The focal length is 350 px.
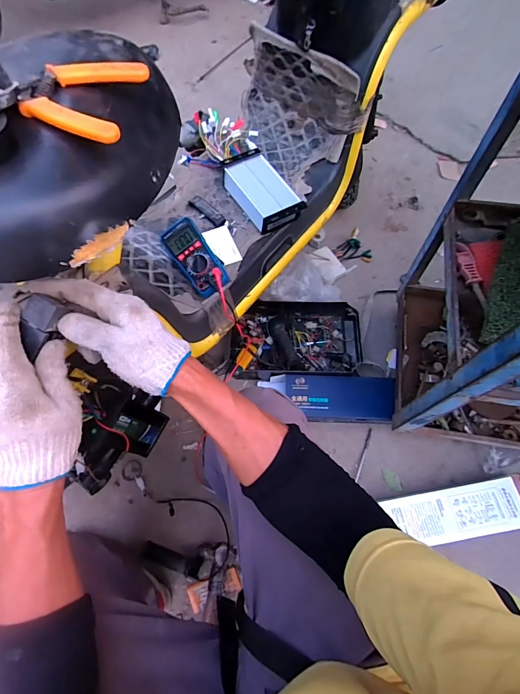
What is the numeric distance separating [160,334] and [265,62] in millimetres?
678

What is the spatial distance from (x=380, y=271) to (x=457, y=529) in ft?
2.29

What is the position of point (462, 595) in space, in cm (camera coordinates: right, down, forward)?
(14.8, 18.2, 25.7)

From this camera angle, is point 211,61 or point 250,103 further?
point 211,61

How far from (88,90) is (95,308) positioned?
0.668 feet

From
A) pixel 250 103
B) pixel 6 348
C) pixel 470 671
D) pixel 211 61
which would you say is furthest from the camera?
pixel 211 61

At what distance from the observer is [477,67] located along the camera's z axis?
45.14 inches

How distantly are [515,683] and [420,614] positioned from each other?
0.06 m

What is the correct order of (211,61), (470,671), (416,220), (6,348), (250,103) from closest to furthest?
(470,671)
(6,348)
(250,103)
(416,220)
(211,61)

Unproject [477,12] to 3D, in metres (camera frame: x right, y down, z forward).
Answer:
(0.707, -1.089, 1.145)

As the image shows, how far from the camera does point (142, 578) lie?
700mm

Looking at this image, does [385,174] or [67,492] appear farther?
[385,174]

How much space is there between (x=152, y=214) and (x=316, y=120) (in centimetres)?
39.6

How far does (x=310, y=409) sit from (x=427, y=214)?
2.474 feet

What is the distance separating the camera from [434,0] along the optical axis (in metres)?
0.66

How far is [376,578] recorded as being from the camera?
29.1 cm

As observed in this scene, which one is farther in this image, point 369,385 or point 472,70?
point 472,70

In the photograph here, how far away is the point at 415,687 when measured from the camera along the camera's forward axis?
0.835ft

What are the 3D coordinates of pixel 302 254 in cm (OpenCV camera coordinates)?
(12.4, -27.0, 103.3)

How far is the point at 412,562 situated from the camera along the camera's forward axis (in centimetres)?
28.9

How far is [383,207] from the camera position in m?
1.16

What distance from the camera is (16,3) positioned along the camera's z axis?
57.82 inches

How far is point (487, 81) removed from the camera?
1.13 m
